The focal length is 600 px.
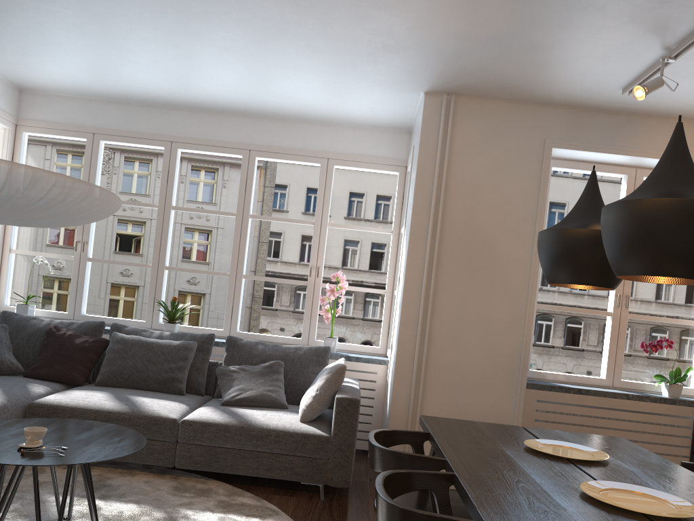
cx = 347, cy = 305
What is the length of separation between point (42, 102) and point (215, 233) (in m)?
56.4

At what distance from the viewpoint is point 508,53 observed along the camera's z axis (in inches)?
138

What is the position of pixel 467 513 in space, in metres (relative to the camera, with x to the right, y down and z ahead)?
(0.50, 0.87, 2.50)

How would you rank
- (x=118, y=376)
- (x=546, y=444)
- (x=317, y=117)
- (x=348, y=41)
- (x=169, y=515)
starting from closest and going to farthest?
(x=546, y=444)
(x=169, y=515)
(x=348, y=41)
(x=118, y=376)
(x=317, y=117)

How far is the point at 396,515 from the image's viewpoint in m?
1.70

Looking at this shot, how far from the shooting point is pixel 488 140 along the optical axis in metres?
4.27

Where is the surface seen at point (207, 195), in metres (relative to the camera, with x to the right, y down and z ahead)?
(-14.14, -11.16, 60.56)

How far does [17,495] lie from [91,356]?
139 centimetres

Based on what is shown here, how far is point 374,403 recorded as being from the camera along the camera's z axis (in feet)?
16.1

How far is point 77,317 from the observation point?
5.25 m

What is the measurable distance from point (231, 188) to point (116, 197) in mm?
59344

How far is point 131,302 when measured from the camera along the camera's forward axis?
60588 mm

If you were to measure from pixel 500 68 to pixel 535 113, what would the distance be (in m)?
0.67

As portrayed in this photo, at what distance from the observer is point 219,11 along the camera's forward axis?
11.1ft

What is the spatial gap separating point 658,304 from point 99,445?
51.3 meters

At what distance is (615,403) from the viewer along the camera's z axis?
4.25 m

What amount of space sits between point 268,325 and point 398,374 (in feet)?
186

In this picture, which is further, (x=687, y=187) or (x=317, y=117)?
(x=317, y=117)

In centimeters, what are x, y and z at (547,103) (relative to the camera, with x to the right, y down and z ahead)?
(142, -143, 423)

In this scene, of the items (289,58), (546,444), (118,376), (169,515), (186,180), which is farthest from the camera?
(186,180)

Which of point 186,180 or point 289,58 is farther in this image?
point 186,180

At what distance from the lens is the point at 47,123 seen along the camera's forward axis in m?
5.25

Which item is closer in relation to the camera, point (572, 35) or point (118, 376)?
point (572, 35)
